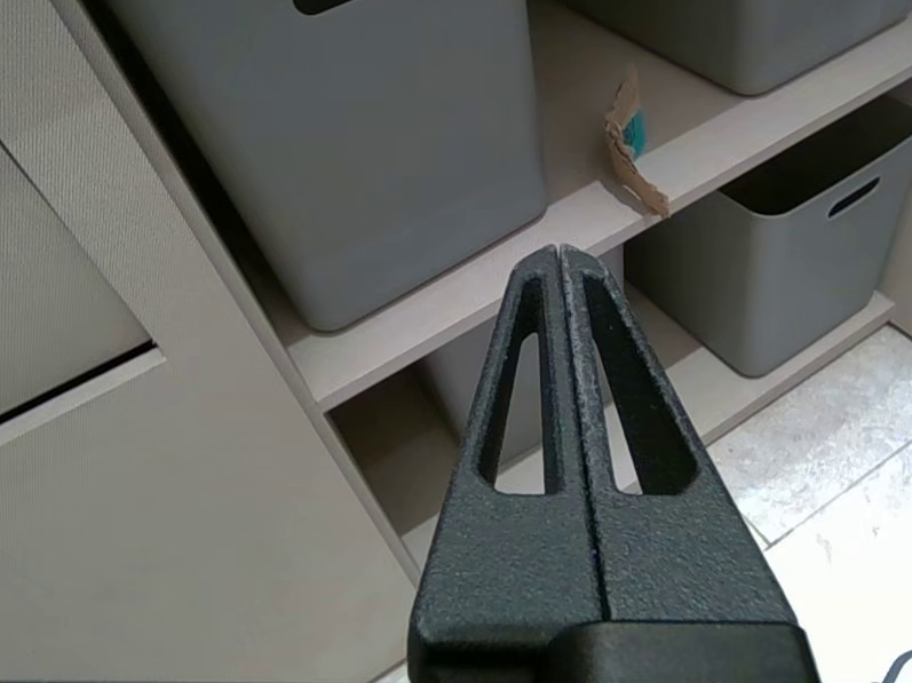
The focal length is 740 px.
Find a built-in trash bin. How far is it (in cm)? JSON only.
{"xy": [760, 264], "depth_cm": 82.1}
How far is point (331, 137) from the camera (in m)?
0.49
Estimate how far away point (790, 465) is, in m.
0.94
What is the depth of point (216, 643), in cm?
66.0
